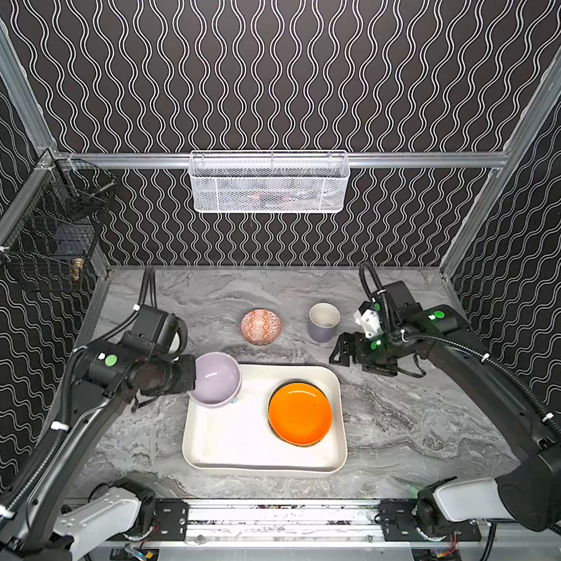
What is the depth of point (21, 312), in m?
0.842
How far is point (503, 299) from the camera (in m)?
0.978
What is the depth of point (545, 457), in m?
0.402
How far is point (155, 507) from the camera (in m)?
0.694
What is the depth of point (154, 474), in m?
0.822
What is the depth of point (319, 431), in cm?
85.1
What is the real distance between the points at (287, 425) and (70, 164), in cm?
85.8
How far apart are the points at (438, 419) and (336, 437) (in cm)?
26.8
